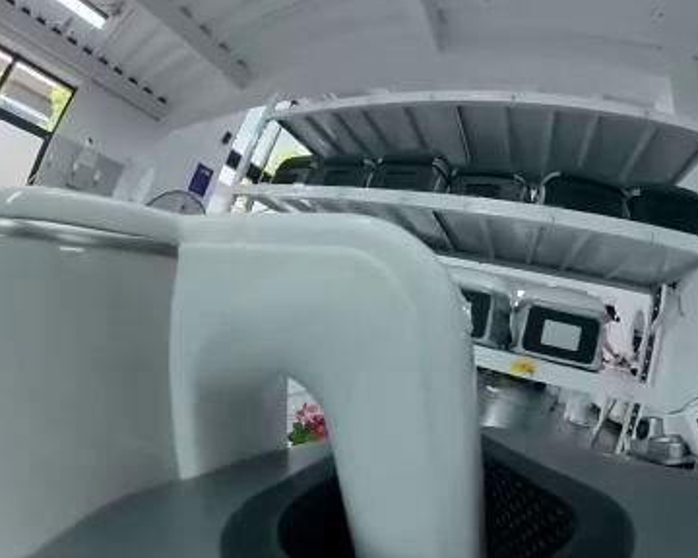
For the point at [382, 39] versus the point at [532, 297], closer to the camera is the point at [532, 297].
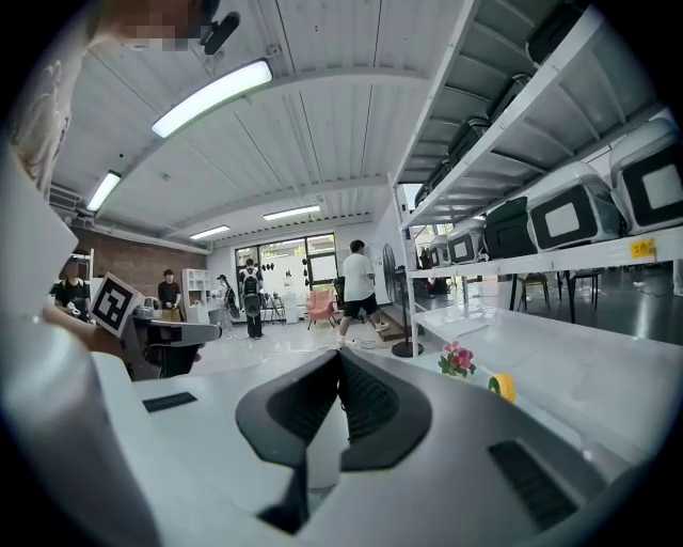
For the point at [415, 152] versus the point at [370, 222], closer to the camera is the point at [415, 152].
